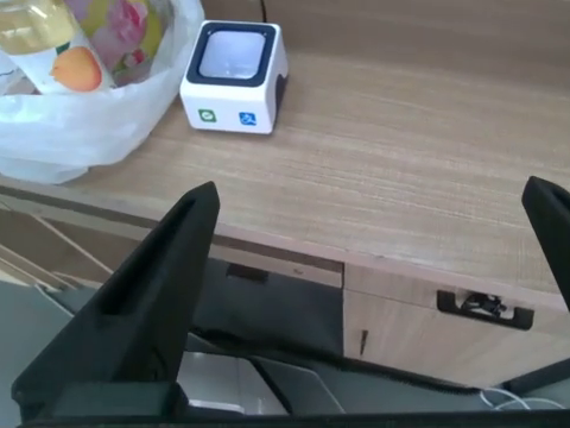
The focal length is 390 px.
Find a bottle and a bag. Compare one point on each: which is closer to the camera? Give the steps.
Bottle: at (35, 25), depth ≈ 32.3 cm
Bag: at (43, 136), depth ≈ 37.4 cm
Comparison: 32.3 < 37.4
Answer: bottle
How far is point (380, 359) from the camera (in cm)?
90.6
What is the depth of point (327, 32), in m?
0.55
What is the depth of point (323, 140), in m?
0.45
